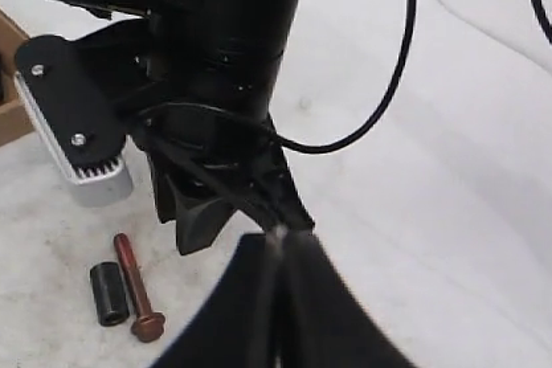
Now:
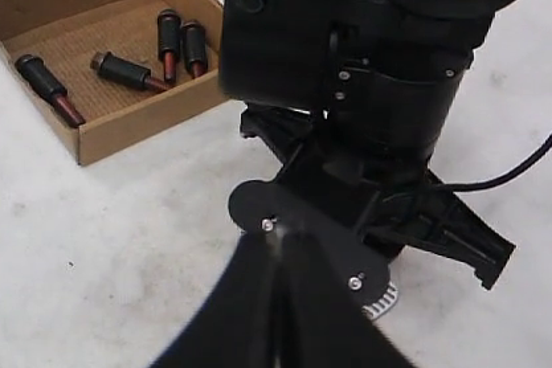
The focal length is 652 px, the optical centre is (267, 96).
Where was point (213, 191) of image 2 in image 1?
[10, 237]
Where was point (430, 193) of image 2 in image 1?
moved
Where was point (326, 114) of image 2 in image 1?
moved
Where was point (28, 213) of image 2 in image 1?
out of view
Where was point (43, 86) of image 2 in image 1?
out of view
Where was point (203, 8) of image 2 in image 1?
out of view
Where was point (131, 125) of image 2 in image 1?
out of view
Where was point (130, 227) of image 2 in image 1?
out of view
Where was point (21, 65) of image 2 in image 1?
out of view
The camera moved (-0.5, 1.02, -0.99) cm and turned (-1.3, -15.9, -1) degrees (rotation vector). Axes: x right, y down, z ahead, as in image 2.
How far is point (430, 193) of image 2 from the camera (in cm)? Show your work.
In image 1: it moved, so can't triangulate
Depth: about 32.9 cm
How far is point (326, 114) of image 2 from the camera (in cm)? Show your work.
In image 1: it moved, so can't triangulate
Depth: about 30.0 cm
